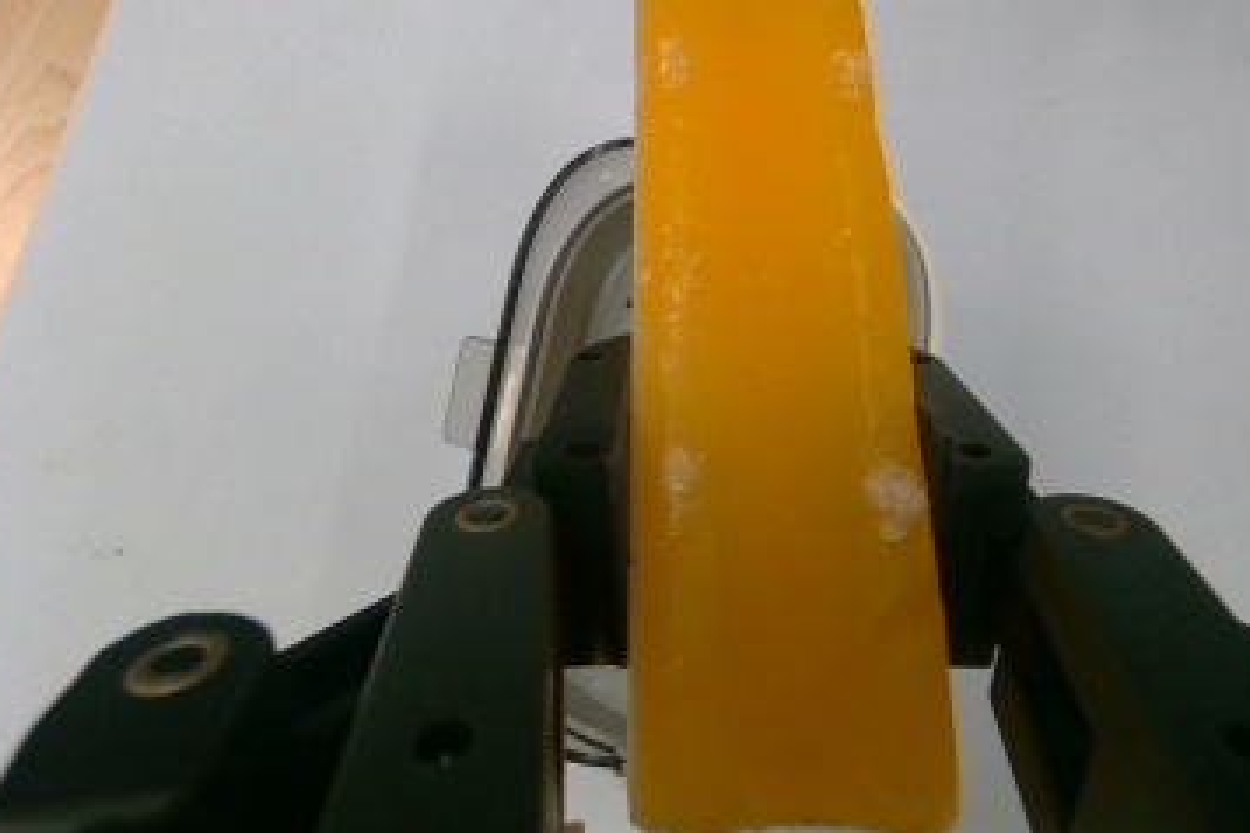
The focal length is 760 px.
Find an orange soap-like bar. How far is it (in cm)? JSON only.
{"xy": [793, 726], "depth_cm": 7.8}
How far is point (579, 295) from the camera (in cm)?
16.8
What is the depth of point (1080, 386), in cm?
19.7
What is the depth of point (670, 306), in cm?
9.1
